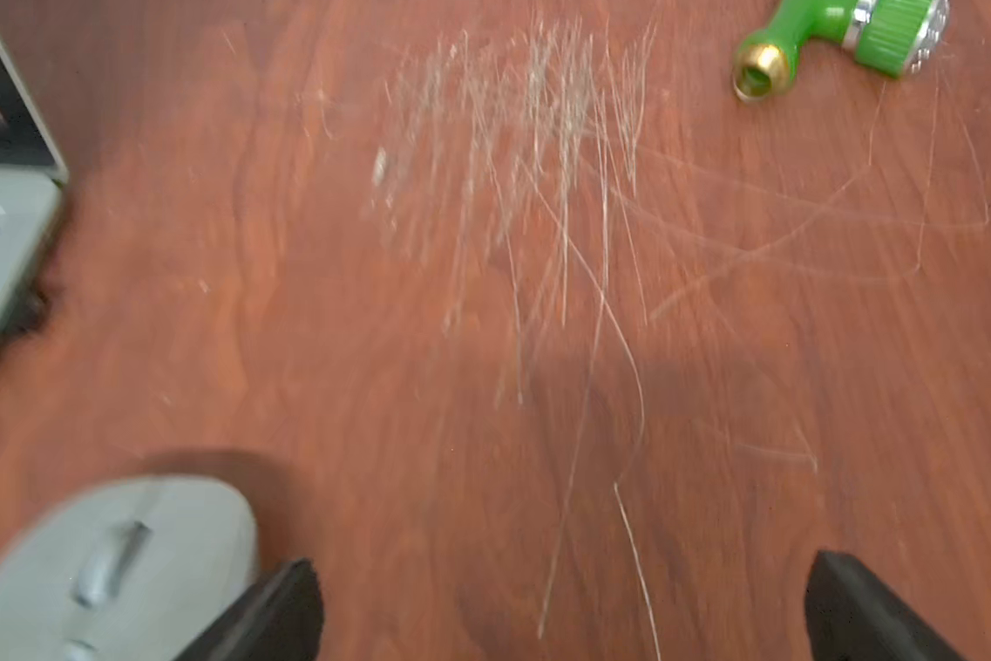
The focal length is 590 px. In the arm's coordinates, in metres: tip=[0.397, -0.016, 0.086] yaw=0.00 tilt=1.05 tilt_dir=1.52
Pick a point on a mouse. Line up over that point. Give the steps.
Mouse: pixel (132, 562)
Going straight down, the gripper lands at: (542, 626)
Error right in the picture ≈ -0.101 m
Error up in the picture ≈ 0.010 m
Picture right, in the arm's axes = (cos(yaw), sin(yaw)) = (cos(0.00), sin(0.00)) = (1.000, 0.000)
Picture up, in the arm's axes = (-sin(yaw), cos(yaw)) = (0.000, 1.000)
Move = error right · picture right + error up · picture up = -0.101 · (1.000, 0.000) + 0.010 · (0.000, 1.000) = (-0.101, 0.010) m
Target = tip + move = (0.397, -0.016) + (-0.101, 0.010) = (0.296, -0.006) m
Length of the move = √((-0.101)² + 0.010²) = 0.101 m
Lined up before the move (within 0.02 m)? 0.101 ≥ 0.02, so no
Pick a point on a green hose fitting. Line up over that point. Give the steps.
Green hose fitting: pixel (882, 20)
Going straight down, the gripper lands at: (542, 626)
Error right in the picture ≈ 0.147 m
Error up in the picture ≈ 0.225 m
Picture right, in the arm's axes = (cos(yaw), sin(yaw)) = (cos(0.00), sin(0.00)) = (1.000, 0.000)
Picture up, in the arm's axes = (-sin(yaw), cos(yaw)) = (0.000, 1.000)
Move = error right · picture right + error up · picture up = 0.147 · (1.000, 0.000) + 0.225 · (0.000, 1.000) = (0.147, 0.225) m
Target = tip + move = (0.397, -0.016) + (0.147, 0.225) = (0.544, 0.209) m
Length of the move = √(0.147² + 0.225²) = 0.269 m
Lined up before the move (within 0.02 m)? 0.269 ≥ 0.02, so no
